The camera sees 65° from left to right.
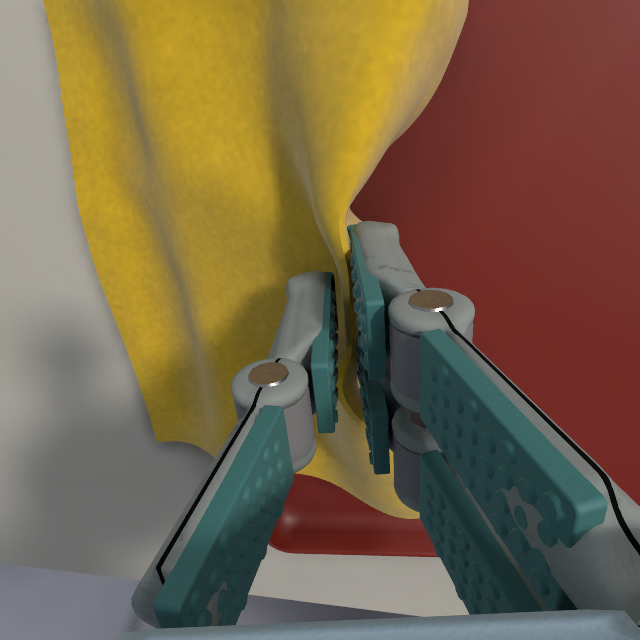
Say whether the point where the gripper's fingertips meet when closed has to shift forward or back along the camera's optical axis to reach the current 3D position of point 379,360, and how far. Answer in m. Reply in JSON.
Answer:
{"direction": "back", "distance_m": 0.032}

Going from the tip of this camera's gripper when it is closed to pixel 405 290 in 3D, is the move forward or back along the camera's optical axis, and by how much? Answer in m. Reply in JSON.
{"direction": "back", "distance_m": 0.035}

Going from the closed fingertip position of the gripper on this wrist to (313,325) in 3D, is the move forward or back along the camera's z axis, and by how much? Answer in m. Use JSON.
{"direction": "back", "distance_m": 0.019}

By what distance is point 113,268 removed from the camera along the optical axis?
0.208 m

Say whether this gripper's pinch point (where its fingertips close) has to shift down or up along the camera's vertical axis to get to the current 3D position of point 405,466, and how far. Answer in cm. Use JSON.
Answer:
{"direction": "down", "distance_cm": 2.8}

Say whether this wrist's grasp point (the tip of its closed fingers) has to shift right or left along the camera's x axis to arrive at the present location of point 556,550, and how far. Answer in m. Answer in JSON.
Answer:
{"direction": "right", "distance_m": 0.018}

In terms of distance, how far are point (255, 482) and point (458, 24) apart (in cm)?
12.5

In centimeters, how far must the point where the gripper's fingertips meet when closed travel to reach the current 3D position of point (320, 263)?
2.8

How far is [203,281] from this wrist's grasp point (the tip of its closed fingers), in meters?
0.072

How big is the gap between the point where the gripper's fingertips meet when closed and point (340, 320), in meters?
0.022

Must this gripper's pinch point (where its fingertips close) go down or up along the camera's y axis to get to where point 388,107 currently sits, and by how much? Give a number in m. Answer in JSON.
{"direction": "up", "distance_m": 0.051}

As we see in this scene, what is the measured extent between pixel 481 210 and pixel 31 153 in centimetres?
17.6

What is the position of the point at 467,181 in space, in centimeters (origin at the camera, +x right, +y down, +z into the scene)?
(5.2, -4.9, 17.6)

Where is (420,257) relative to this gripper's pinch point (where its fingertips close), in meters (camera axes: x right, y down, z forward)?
(0.031, -0.025, 0.059)

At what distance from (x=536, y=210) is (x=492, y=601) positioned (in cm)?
14.1

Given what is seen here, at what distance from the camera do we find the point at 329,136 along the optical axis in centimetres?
11.9

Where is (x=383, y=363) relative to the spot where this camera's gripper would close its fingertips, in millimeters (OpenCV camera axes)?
(6, 7, -32)

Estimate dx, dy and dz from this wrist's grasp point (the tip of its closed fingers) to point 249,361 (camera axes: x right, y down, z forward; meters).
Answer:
(-0.034, 0.014, 0.062)

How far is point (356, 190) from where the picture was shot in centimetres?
11.9

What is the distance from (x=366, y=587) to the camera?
0.270 meters
